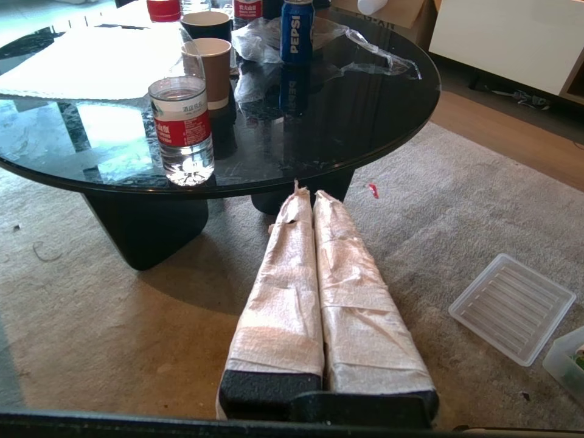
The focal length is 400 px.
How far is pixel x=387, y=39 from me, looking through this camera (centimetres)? approx. 94.7 centimetres
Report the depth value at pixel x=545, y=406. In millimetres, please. approx. 756 millimetres
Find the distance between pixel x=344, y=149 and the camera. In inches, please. approx. 22.6 inches
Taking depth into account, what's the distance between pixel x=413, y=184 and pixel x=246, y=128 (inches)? approx. 31.1 inches
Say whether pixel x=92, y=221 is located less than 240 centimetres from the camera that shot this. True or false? true
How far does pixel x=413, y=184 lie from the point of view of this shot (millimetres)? approx. 1258 millimetres
